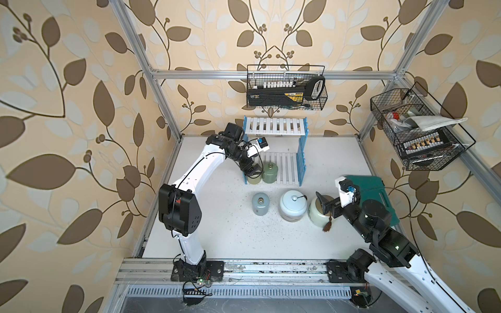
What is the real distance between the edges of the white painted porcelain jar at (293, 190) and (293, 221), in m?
0.135
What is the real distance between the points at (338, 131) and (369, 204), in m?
0.804
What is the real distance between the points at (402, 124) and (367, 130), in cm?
45.0
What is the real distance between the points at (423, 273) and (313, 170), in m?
0.647
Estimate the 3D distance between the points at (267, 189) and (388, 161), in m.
0.656
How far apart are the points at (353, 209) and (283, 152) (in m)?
0.584
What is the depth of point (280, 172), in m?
1.039
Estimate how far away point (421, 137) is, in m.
0.706
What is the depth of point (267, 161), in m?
1.087
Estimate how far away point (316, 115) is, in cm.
114.5
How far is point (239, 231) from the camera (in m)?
0.861
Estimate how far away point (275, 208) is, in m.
0.924
